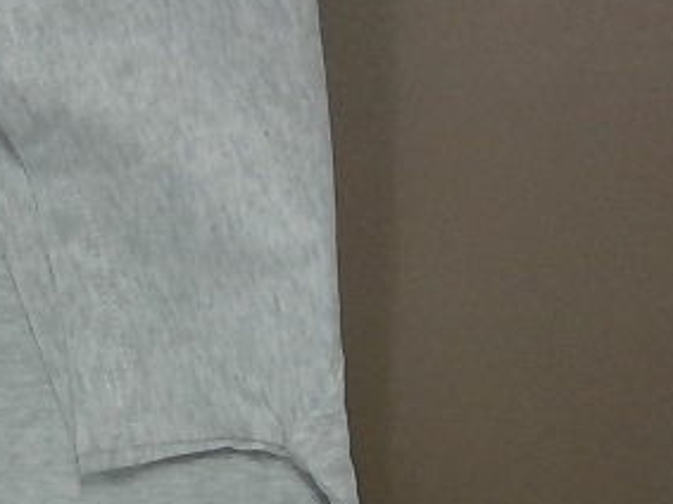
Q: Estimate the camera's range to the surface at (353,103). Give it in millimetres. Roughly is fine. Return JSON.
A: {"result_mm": 368}
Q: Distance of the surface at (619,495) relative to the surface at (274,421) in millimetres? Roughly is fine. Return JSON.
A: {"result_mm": 113}
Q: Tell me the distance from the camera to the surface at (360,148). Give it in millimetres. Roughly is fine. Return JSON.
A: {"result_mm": 366}
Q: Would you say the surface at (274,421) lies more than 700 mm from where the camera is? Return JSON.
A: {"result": false}
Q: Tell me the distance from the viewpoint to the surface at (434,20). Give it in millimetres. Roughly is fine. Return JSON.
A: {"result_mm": 369}
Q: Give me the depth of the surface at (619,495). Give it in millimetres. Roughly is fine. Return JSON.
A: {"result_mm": 355}
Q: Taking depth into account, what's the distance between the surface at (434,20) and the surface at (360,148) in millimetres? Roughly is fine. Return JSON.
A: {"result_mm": 49}
